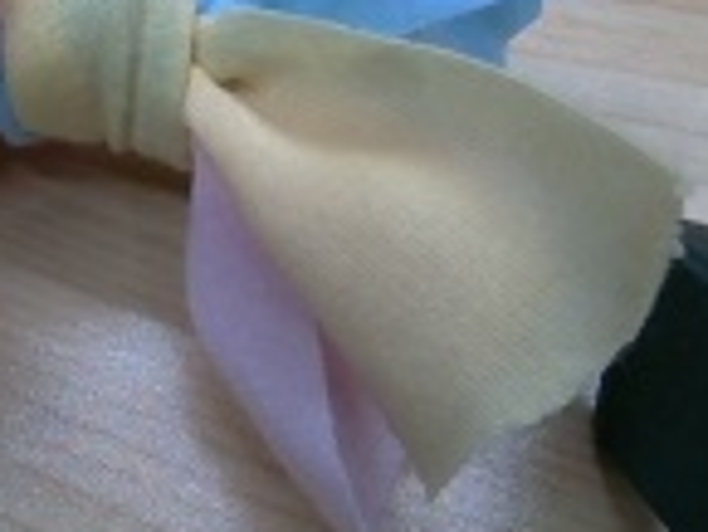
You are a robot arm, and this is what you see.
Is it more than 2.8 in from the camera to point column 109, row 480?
yes
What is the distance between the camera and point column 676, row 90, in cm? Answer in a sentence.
Point column 676, row 90 appears at a camera distance of 13.1 cm.
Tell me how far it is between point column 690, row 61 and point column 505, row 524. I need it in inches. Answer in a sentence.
The straight-line distance between point column 690, row 61 and point column 505, row 524 is 2.5 in.
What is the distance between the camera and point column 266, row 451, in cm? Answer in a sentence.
The depth of point column 266, row 451 is 10.2 cm.
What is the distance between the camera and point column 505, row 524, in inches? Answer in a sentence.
Measured from the camera, point column 505, row 524 is 4.0 in away.
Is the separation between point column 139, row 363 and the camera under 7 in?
yes
